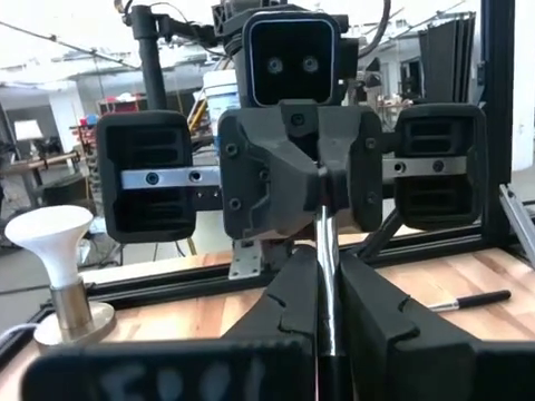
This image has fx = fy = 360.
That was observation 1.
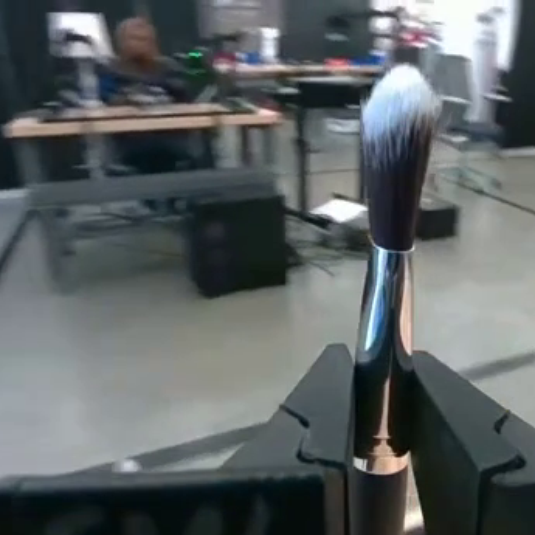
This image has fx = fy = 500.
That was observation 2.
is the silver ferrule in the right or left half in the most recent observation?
right
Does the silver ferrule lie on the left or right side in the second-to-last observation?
left
